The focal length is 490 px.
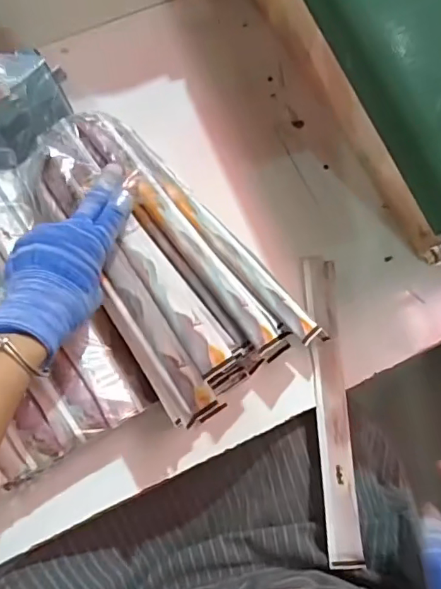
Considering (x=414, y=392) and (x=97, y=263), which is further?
(x=414, y=392)

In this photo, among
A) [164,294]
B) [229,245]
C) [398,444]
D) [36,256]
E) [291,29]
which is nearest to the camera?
[36,256]

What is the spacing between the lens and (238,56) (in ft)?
1.945

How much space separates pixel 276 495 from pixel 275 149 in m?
0.359

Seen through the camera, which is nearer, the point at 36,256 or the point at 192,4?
the point at 36,256

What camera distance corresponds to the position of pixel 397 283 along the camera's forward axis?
50.3cm

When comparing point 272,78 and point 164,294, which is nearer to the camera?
point 164,294

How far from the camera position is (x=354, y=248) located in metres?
0.505

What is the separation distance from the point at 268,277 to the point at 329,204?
13.2 cm

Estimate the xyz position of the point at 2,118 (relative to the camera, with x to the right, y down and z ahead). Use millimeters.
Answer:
(-214, -172, 471)

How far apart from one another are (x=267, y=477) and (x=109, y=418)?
6.59 inches

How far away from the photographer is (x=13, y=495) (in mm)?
407

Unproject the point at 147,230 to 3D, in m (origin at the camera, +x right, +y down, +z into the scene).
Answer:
(-0.065, -0.057, 0.434)

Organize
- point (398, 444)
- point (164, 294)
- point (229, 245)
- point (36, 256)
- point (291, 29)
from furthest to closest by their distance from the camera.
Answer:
point (398, 444) → point (291, 29) → point (229, 245) → point (164, 294) → point (36, 256)

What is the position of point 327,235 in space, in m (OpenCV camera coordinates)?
(0.110, -0.062, 0.509)

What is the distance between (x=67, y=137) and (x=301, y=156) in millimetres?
251

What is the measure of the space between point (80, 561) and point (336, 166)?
0.475 m

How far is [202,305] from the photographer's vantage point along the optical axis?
0.413 metres

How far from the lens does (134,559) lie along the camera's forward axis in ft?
1.552

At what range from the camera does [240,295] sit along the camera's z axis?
1.395 ft

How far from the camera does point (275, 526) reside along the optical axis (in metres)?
0.463

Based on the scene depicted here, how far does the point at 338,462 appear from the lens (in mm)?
448

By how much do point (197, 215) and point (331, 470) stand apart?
26.2 cm
